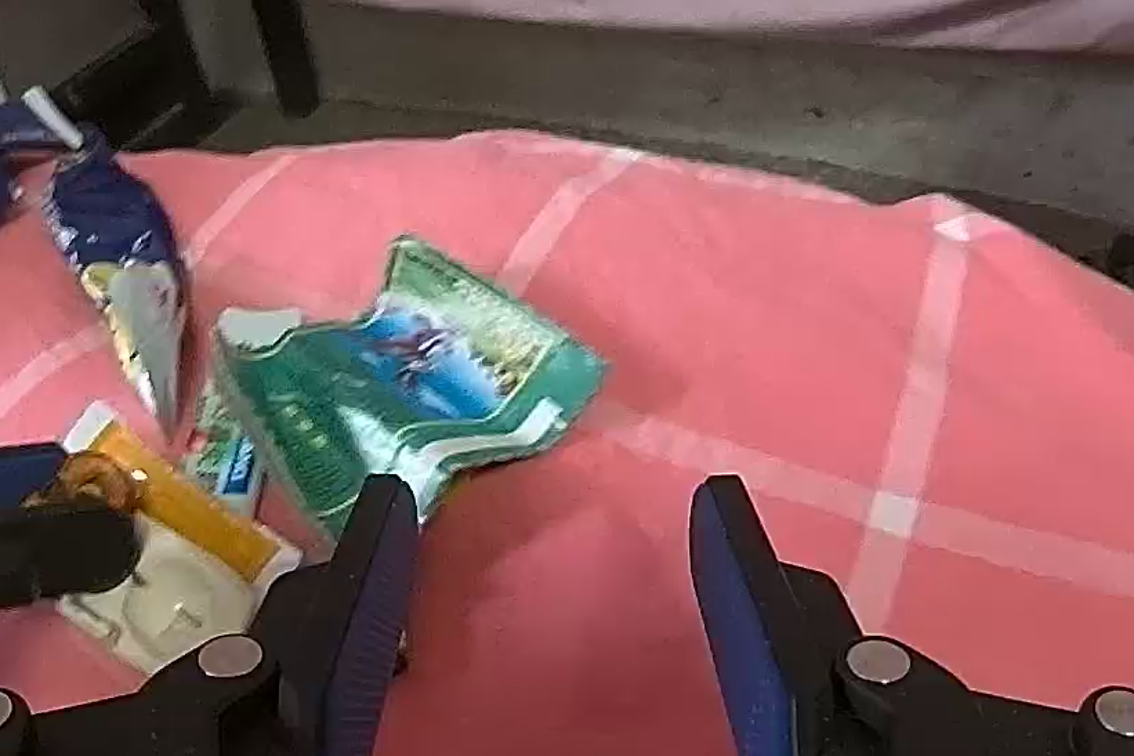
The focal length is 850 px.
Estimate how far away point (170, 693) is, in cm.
7.0
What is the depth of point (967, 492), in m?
0.155
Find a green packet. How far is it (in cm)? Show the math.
Pixel: (446, 376)
Endpoints: (261, 451), (519, 301)
Apparent size = √((519 − 261)² + (451 − 301)²) = 298 px
True size ≈ 6.8 cm
Depth = focal length × true size / apparent size = 850 × 6.8 / 298 = 19.4 cm
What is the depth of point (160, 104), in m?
1.394
